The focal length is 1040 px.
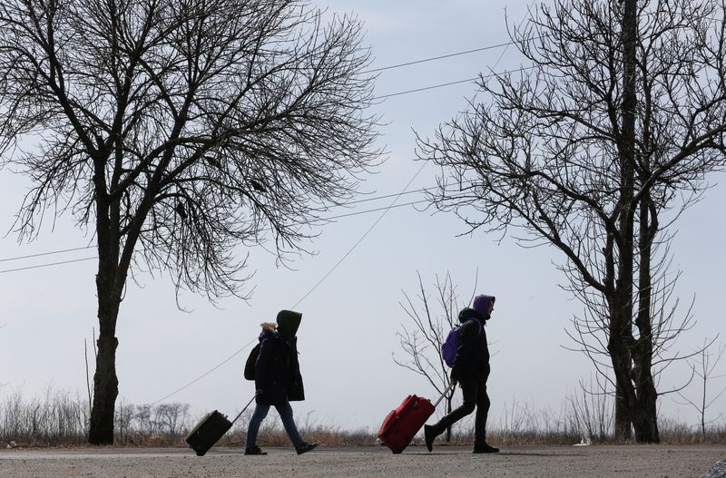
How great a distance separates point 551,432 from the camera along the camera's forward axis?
17.8 metres

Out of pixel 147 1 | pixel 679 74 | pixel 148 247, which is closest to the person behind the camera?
pixel 679 74

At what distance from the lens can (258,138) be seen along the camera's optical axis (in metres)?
20.6

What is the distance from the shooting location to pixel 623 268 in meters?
17.3

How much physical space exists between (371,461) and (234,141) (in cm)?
1019

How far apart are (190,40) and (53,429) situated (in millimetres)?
8163

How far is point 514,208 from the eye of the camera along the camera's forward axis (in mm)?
17047

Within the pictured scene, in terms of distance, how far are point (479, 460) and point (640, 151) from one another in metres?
7.38

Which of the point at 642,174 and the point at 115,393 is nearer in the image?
the point at 642,174

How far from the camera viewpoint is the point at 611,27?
16609mm

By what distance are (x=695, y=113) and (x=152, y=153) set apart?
419 inches

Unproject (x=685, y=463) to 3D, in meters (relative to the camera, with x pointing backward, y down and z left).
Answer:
(-10.09, 2.18, -3.12)

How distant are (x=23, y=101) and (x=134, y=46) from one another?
7.70 ft

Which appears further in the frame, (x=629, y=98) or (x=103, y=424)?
(x=103, y=424)

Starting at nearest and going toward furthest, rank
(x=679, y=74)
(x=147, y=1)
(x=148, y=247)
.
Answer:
(x=679, y=74) → (x=147, y=1) → (x=148, y=247)

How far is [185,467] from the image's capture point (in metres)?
11.6

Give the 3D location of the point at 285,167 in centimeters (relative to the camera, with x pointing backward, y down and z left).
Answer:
(-2081, -143, 155)

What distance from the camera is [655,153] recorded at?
16.5m

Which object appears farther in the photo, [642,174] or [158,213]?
[158,213]

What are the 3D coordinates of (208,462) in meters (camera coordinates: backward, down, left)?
(-12.45, 2.66, 1.85)

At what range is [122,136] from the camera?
20828 mm

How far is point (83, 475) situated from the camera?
10.9 meters

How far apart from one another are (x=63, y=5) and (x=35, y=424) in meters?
8.19
